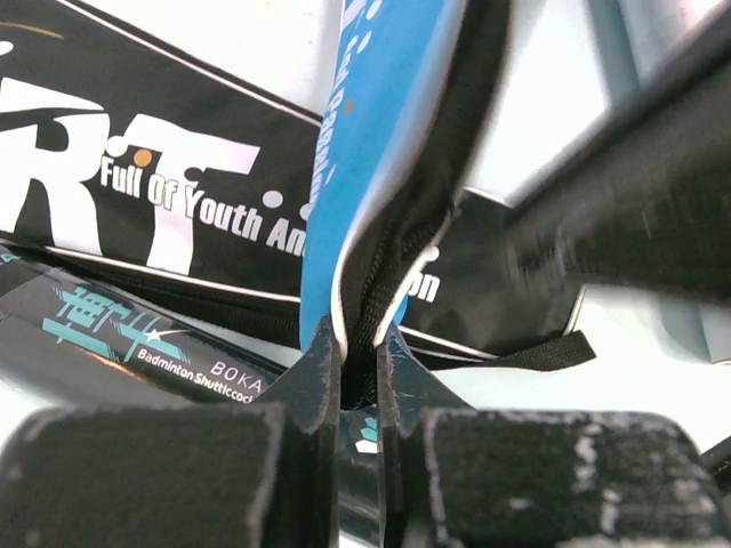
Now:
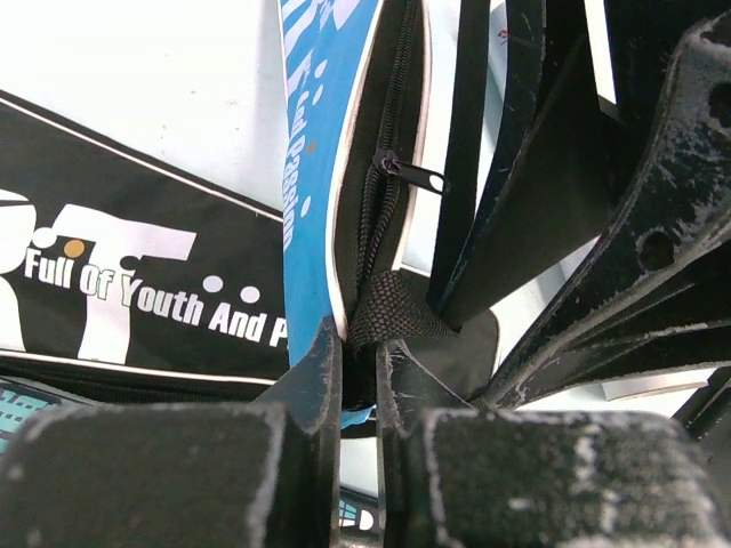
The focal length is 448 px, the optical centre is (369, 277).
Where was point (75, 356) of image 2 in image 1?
[145, 264]
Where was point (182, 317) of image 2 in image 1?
[241, 232]
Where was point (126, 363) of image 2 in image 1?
[189, 274]
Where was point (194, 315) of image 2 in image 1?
[253, 230]
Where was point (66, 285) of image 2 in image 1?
[136, 195]
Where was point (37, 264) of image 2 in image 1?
[110, 172]
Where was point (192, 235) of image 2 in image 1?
[256, 149]
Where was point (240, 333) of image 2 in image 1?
[297, 252]
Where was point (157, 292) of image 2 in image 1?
[217, 205]
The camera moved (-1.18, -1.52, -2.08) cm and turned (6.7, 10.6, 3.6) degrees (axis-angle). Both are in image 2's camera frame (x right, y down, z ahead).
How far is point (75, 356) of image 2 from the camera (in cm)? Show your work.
Same point in image 1: (145, 264)
Lens distortion: small
Corrected for the turn = (145, 264) rotated by (-6.7, -10.6, -3.6) degrees = (29, 337)
Shift in x = 29 − 75 = -46 px
Pixels from centre = 29 − 369 = -340 px
Depth = (focal length × move right − pixels from centre × move ahead) ÷ shift = (448 × (-1.18) − (-340) × (-2.08)) ÷ (-46) = (-528.64 − 707.2) ÷ (-46) = -1235.84 ÷ (-46) = 26.9 cm
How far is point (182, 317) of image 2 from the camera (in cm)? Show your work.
Same point in image 1: (241, 232)
Lens distortion: small
Corrected for the turn = (241, 232) rotated by (-6.7, -10.6, -3.6) degrees = (145, 295)
Shift in x = 145 − 182 = -37 px
Pixels from centre = 145 − 369 = -224 px
Depth = (focal length × move right − pixels from centre × move ahead) ÷ shift = (448 × (-1.18) − (-224) × (-2.08)) ÷ (-37) = (-528.64 − 465.92) ÷ (-37) = -994.56 ÷ (-37) = 26.9 cm
